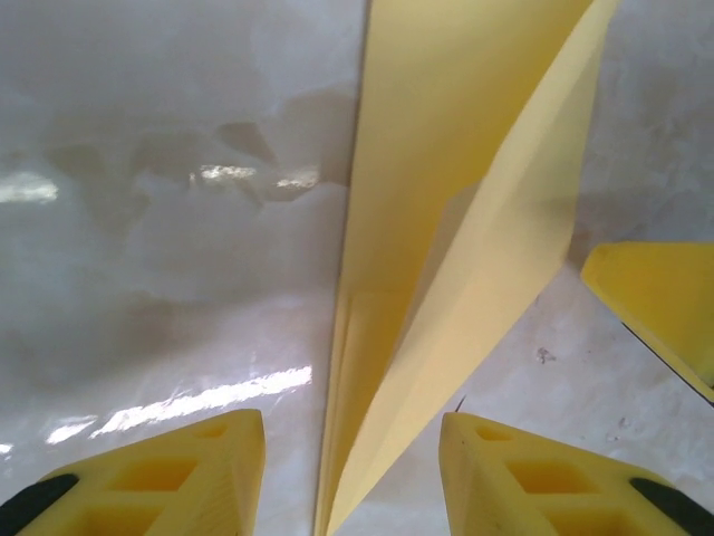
- Identify whichever of the spot at pixel (224, 474) and the spot at pixel (319, 504) lies farther from the camera. Answer in a sentence.
- Given the spot at pixel (224, 474) and the spot at pixel (319, 504), the farther one from the lens is the spot at pixel (319, 504).
- Identify whichever of the spot at pixel (333, 449) and the spot at pixel (588, 333) lies farther from the camera. Answer in a sentence.
- Given the spot at pixel (333, 449) and the spot at pixel (588, 333), the farther one from the lens is the spot at pixel (588, 333).
- Identify whichever of the spot at pixel (44, 421) and the spot at pixel (463, 219) lies farther from the camera. Answer in a sentence.
- Given the spot at pixel (44, 421) and the spot at pixel (463, 219), the farther one from the lens is the spot at pixel (463, 219).
- Between the spot at pixel (463, 219) and the spot at pixel (44, 421), what's the distance in cm? Answer in a sentence.
- The spot at pixel (44, 421) lies at a distance from the spot at pixel (463, 219) of about 12.8 centimeters.
